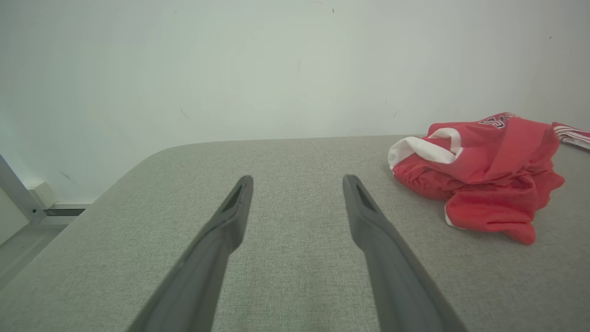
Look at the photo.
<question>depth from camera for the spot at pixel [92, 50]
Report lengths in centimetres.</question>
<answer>About 53.7 centimetres</answer>
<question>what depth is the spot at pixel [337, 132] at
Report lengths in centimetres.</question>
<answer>About 65.0 centimetres</answer>
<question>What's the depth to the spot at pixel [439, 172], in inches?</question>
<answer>About 9.7 inches</answer>
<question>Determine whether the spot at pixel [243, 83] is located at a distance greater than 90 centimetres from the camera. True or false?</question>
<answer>False</answer>
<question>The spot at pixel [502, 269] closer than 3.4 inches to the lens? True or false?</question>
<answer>False</answer>
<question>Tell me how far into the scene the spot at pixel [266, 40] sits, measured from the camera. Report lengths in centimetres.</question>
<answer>About 53.6 centimetres</answer>
